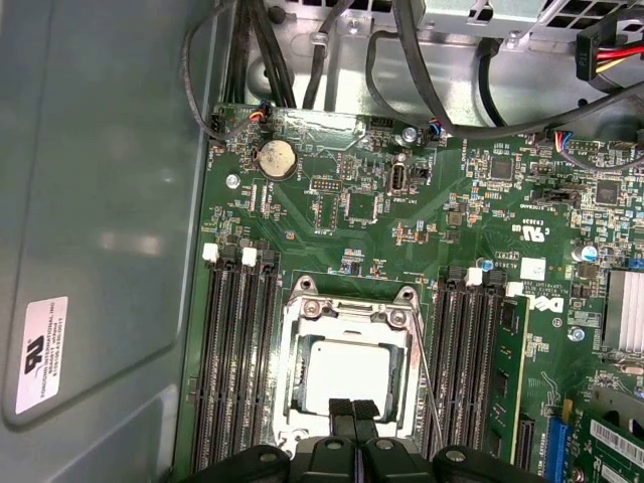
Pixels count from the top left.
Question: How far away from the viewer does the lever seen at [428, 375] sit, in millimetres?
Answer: The depth is 214 millimetres.

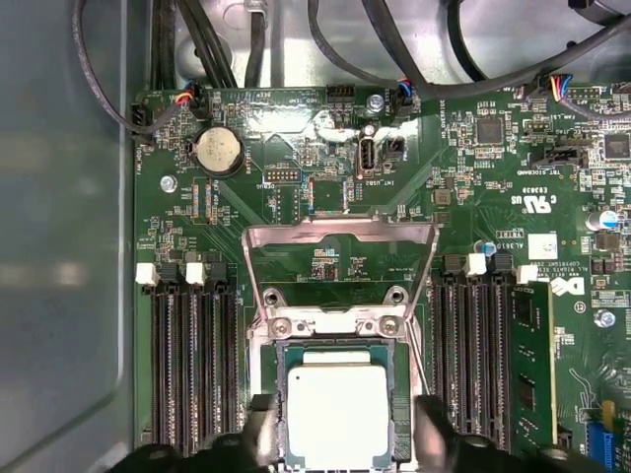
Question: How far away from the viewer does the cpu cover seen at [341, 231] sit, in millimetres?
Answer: The depth is 176 millimetres.

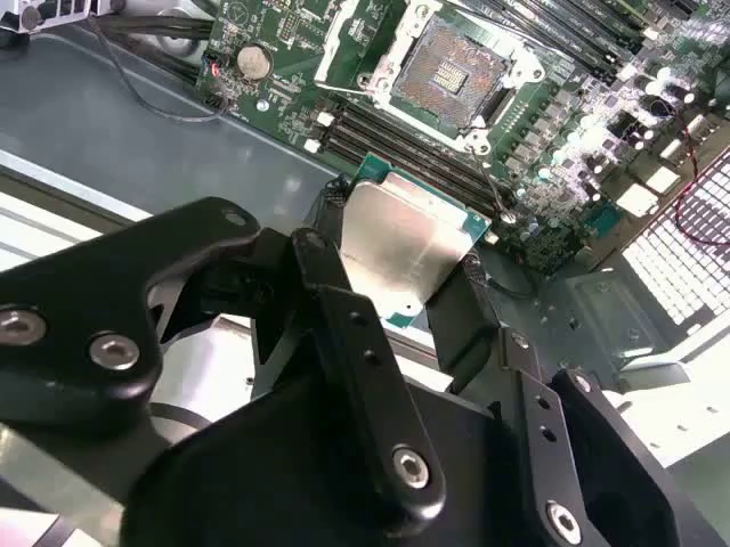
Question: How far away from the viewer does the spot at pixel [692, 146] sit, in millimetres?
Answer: The depth is 291 millimetres.

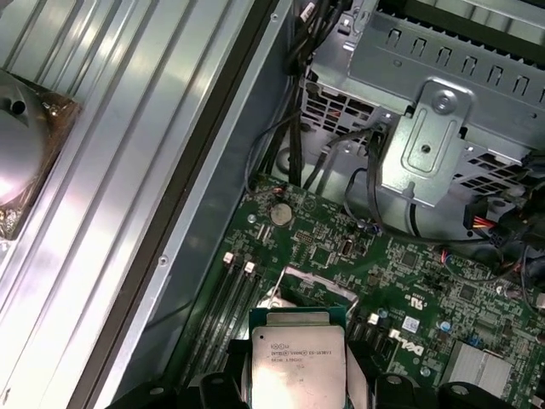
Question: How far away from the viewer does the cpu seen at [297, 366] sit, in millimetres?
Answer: The depth is 142 millimetres.

